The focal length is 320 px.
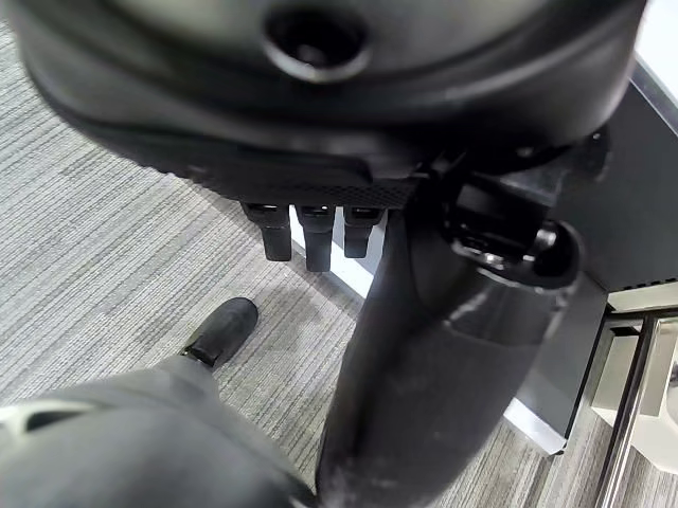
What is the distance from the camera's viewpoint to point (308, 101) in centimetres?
4.7

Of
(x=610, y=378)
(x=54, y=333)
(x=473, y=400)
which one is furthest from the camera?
(x=610, y=378)

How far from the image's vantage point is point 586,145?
0.199 ft

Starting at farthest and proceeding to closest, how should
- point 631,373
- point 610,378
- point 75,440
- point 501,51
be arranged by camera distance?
point 610,378 > point 631,373 > point 75,440 > point 501,51

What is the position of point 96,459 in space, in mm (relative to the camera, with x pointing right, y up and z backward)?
(-110, -82, -136)

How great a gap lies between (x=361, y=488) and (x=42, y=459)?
0.441ft

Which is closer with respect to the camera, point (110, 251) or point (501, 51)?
point (501, 51)

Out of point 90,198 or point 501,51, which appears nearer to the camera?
point 501,51

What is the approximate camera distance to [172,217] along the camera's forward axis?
0.532 metres

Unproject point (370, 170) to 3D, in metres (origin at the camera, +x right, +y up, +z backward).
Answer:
(0.003, 0.019, -0.061)

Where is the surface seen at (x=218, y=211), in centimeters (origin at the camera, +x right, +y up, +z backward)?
(-23.5, 9.8, -55.6)

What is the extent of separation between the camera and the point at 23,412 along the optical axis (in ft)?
0.528

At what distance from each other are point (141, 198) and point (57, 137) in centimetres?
15.8

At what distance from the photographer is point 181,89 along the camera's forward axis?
1.76 inches

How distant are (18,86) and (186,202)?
322 mm

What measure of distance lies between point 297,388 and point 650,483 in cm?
83.1

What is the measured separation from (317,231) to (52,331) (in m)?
0.523

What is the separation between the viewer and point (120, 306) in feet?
1.586

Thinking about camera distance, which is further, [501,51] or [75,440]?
[75,440]

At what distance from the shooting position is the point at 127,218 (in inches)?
20.16

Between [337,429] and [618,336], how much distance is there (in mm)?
865

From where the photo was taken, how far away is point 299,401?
1.723 ft

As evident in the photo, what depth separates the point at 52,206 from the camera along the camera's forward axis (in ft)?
1.594
